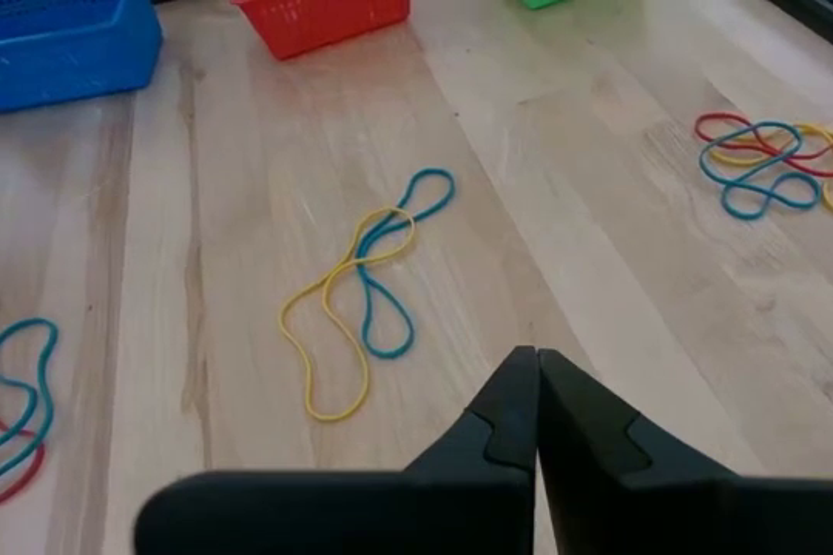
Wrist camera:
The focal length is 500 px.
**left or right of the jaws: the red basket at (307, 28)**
left

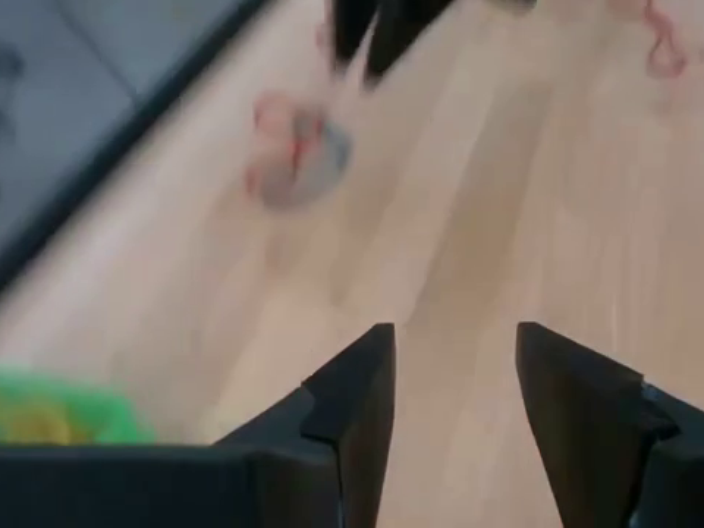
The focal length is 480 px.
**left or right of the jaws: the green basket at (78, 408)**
left

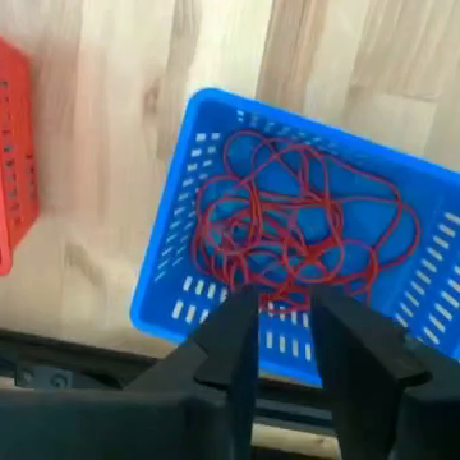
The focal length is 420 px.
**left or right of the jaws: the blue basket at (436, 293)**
right

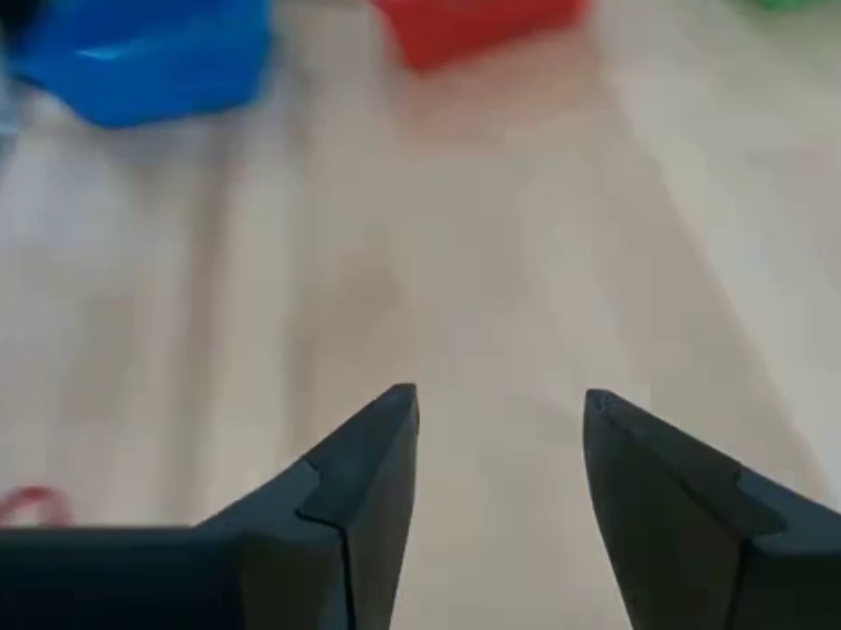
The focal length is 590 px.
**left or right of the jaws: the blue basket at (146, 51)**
left

